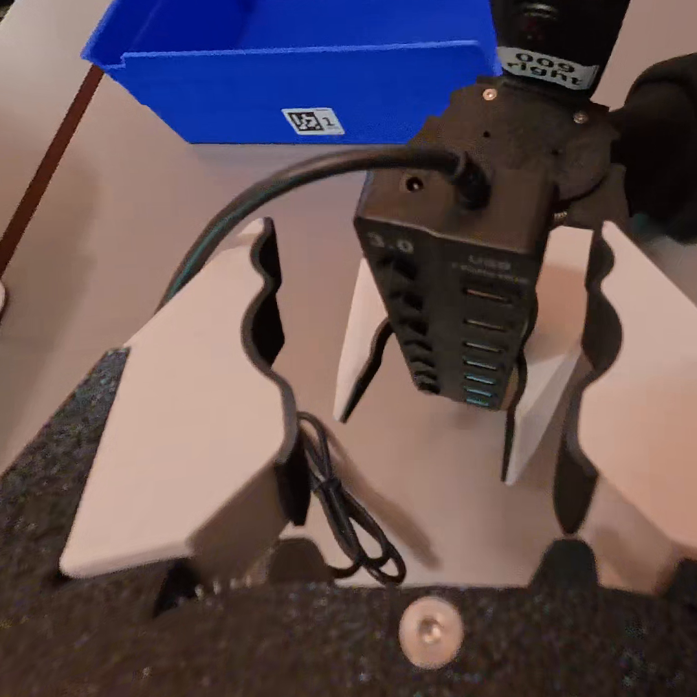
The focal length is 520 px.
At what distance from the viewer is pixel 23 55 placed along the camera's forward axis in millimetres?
584

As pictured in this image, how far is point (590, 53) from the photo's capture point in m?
0.15

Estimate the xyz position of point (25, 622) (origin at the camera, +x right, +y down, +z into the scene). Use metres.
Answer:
(-0.032, 0.027, 0.065)

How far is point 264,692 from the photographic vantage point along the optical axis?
0.05 meters

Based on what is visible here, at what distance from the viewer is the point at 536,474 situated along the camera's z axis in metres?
0.28

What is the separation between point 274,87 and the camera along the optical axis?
0.35m

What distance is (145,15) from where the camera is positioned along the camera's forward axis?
0.41 meters

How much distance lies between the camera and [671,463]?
0.219 ft

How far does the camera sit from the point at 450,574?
285 millimetres

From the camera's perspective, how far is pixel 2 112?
556 mm

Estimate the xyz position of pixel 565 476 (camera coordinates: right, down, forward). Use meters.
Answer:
(0.033, 0.018, 0.075)

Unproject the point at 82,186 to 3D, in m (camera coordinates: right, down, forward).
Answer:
(-0.220, -0.146, 0.481)
